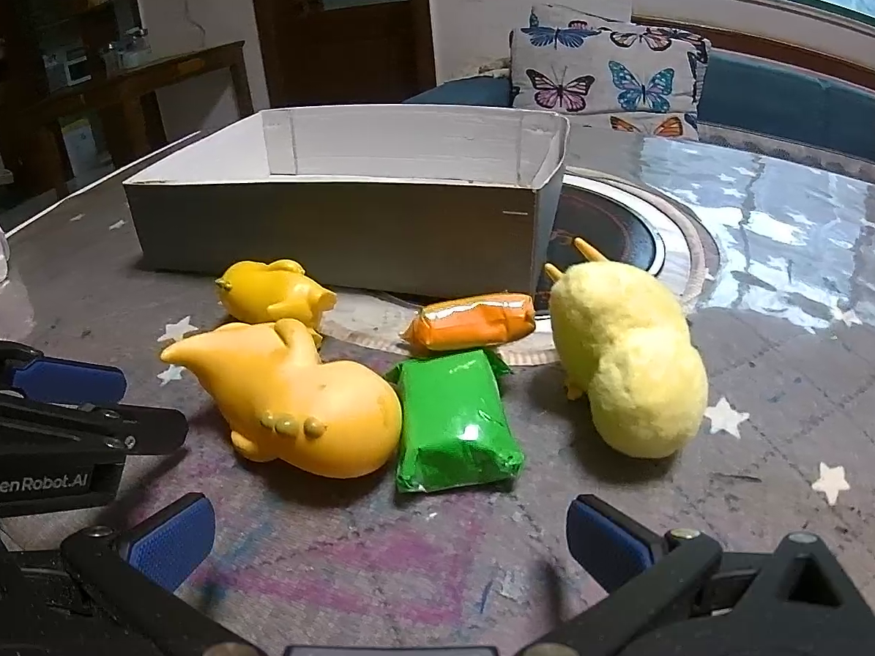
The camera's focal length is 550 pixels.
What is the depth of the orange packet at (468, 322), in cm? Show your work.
Physical size ≈ 1.9 cm
Endpoints: (465, 298), (472, 347)
Size in pixels = √((472 − 465)² + (347 − 298)²) = 49 px
Distance from the camera = focal length × physical size ÷ size in pixels = 550 × 1.9 ÷ 49 = 21.3 cm
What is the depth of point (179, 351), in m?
0.205
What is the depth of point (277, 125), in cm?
46.3
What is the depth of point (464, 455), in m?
0.183
